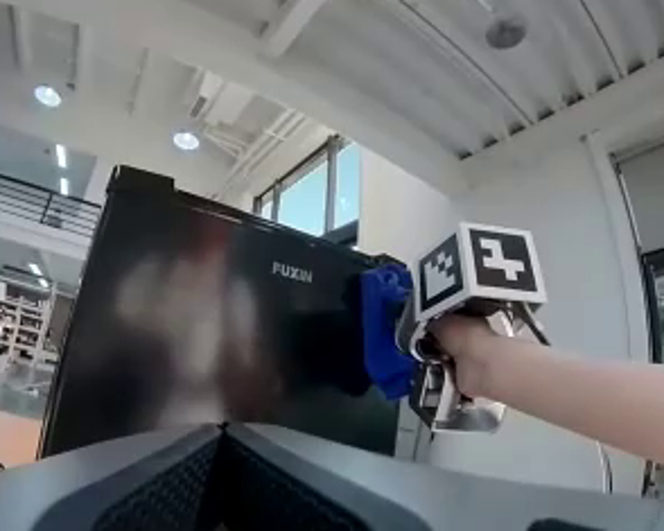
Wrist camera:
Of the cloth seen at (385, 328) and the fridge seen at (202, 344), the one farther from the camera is the cloth.
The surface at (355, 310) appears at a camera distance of 423 millimeters.
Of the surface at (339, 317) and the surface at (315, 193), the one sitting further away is the surface at (315, 193).
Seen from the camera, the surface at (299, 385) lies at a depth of 353 millimeters.
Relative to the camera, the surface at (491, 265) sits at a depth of 265 millimeters.
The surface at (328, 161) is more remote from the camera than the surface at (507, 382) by 5013 millimeters.
